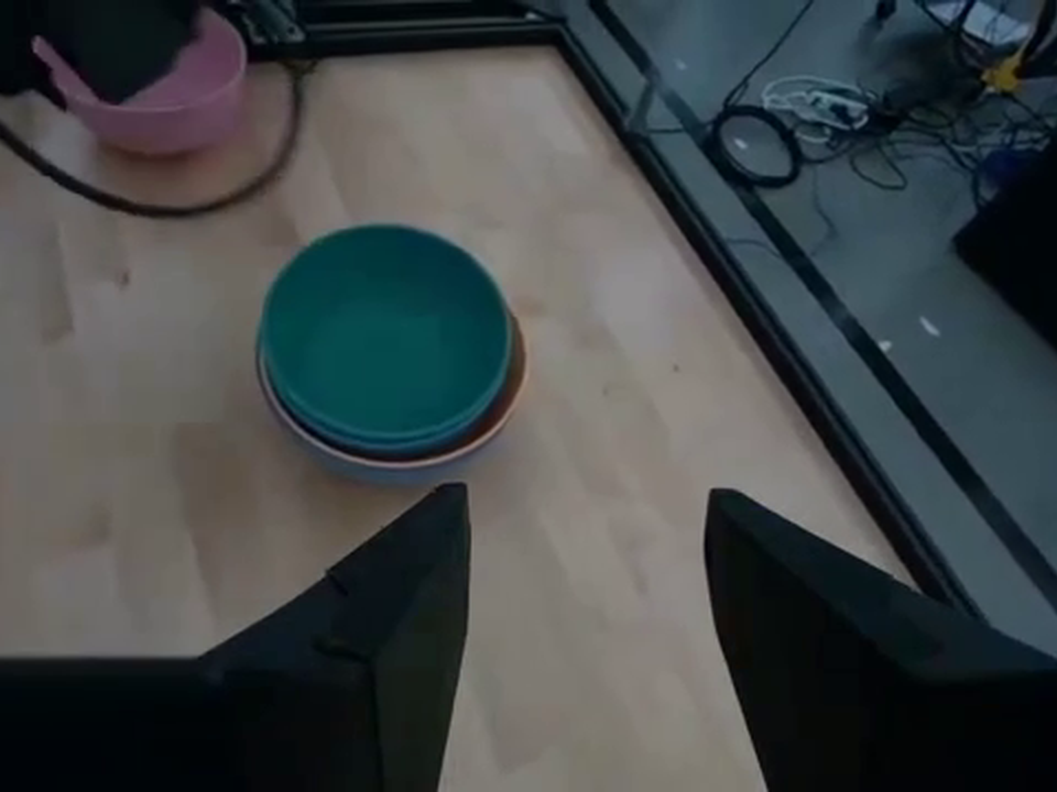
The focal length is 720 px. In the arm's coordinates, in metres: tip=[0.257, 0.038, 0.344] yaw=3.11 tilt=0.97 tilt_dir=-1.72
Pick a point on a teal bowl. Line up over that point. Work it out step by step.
Teal bowl: at (386, 317)
Spot straight below the gripper: (417, 782)
Offset right in the image ≈ -0.047 m
Offset up in the image ≈ 0.270 m
Image right, in the arm's axes = (cos(yaw), sin(yaw)) = (cos(3.11), sin(3.11)) = (-1.000, 0.032)
Image up, in the arm's axes = (-sin(yaw), cos(yaw)) = (-0.032, -1.000)
Move = offset right × image right + offset up × image up = -0.047 × (-1.000, 0.032) + 0.270 × (-0.032, -1.000) = (0.038, -0.272) m
Target = tip + move = (0.257, 0.038) + (0.038, -0.272) = (0.295, -0.234) m
Length of the move = √(0.038² + (-0.272)²) = 0.275 m
Lined up before moving (within 0.02 m)? 0.275 ≥ 0.02, so no
